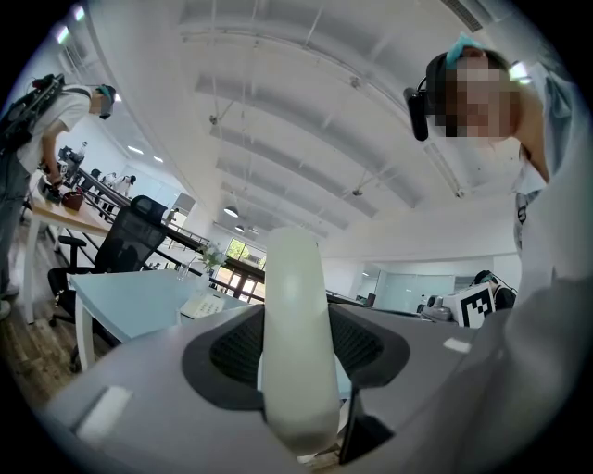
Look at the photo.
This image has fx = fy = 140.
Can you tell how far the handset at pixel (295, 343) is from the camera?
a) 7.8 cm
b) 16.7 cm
a)
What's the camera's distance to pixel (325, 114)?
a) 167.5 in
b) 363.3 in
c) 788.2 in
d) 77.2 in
d)
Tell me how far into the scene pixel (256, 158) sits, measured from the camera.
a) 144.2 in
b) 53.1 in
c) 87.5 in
a)
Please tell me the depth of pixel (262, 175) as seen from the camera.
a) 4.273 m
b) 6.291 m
a)
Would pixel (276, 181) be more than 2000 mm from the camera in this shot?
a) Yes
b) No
a)
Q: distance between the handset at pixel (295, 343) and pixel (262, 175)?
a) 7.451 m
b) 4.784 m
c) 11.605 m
b)
